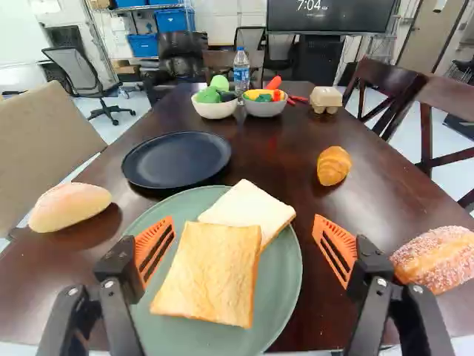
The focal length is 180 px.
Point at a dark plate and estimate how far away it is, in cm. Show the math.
Location: (178, 159)
Edges: (126, 178), (229, 144)
Size in pixels = √((229 − 126)² + (178 − 144)²) = 108 px
True size ≈ 24.8 cm
Depth = focal length × true size / size in pixels = 180 × 24.8 / 108 = 41.3 cm
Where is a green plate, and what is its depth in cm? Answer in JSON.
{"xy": [279, 297], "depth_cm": 20.1}
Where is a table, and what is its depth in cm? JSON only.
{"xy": [386, 194], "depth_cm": 34.3}
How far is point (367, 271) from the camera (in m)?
0.109
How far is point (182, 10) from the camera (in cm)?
249.8
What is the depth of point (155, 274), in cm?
23.1
